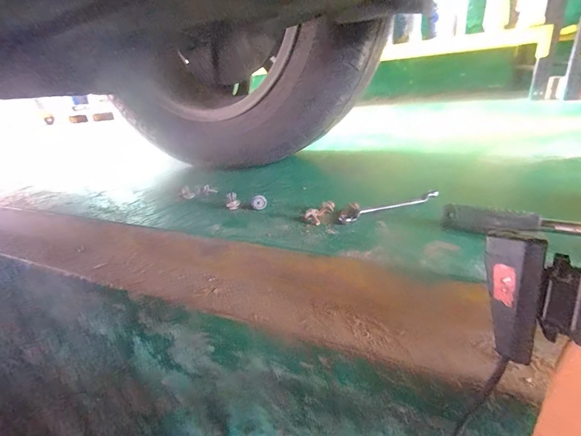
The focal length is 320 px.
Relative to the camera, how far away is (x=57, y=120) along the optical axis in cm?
232.0

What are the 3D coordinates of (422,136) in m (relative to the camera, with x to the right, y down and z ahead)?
(0.598, -0.368, 1.429)

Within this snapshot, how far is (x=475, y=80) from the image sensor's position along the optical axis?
1.699 meters

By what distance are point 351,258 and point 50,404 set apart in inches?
23.66

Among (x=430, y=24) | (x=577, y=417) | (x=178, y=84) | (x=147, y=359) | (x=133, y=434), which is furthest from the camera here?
(x=430, y=24)

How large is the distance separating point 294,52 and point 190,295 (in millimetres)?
394

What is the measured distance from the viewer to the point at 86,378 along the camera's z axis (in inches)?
21.64

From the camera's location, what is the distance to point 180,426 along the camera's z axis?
511 mm

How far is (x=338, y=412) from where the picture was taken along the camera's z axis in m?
0.314

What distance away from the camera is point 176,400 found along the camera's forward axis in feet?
1.577

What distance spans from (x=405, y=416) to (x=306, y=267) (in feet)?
0.533

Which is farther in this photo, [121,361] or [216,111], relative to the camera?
[216,111]

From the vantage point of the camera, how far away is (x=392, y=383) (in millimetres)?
267

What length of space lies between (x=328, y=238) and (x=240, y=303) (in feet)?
0.394

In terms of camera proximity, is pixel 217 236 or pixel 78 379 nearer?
pixel 217 236

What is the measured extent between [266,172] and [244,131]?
3.34 inches

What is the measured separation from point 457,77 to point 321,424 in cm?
191.2

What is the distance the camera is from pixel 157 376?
1.514ft

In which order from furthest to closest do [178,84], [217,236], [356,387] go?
[178,84], [217,236], [356,387]

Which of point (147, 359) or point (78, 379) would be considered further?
point (78, 379)

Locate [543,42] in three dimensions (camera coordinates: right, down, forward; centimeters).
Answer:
(86.7, -60.0, 107.3)

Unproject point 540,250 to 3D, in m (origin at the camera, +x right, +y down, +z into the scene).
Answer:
(0.129, 0.017, 0.160)

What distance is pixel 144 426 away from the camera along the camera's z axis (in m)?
0.559
